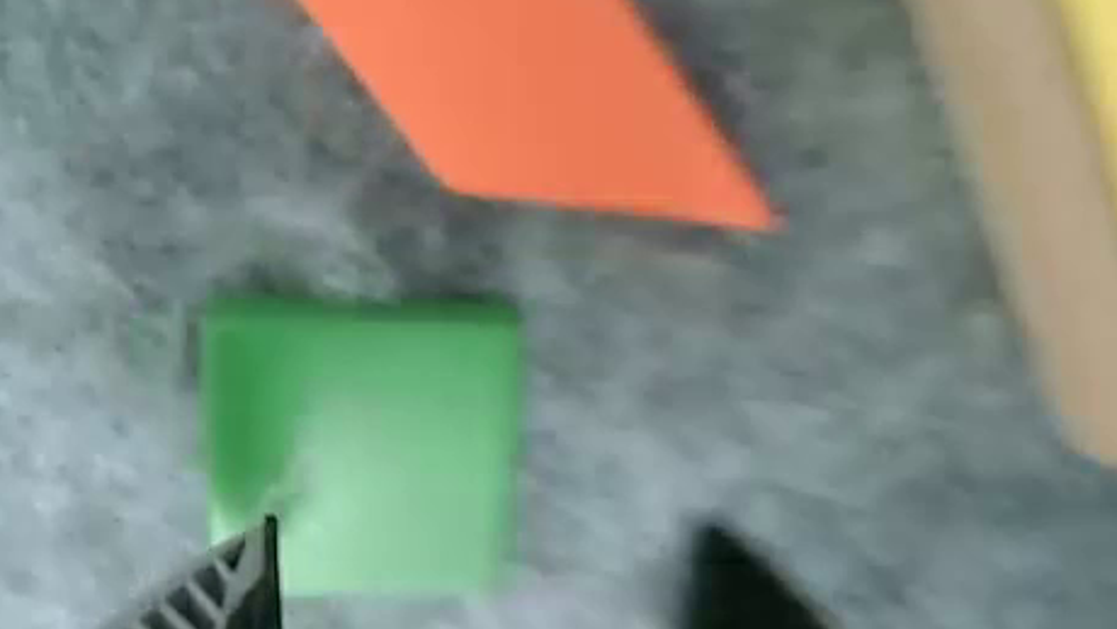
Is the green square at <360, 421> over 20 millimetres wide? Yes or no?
Yes
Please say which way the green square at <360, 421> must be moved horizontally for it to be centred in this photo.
Right
